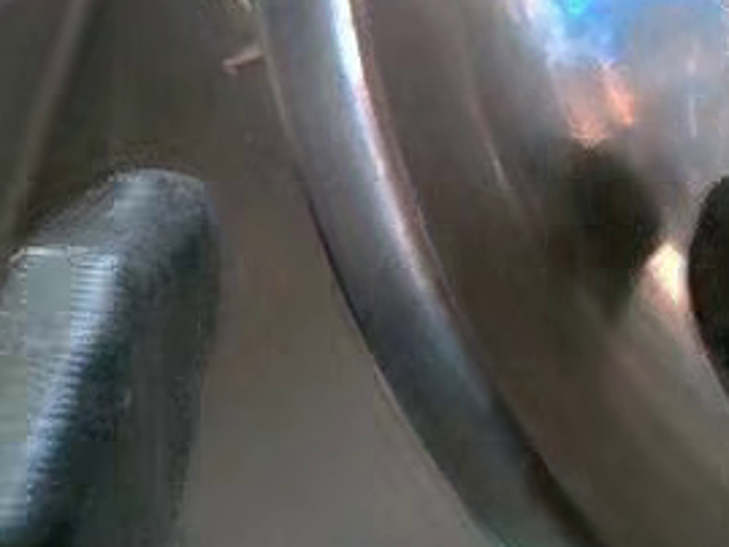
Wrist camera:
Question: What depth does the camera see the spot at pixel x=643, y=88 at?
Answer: 10.9 cm

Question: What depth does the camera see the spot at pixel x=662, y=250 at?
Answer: 11.0 cm

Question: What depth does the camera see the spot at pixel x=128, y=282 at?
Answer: 7.8 cm

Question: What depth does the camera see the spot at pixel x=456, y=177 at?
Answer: 9.6 cm

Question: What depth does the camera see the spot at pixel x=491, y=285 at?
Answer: 9.6 cm

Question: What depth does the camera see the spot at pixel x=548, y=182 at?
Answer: 10.5 cm

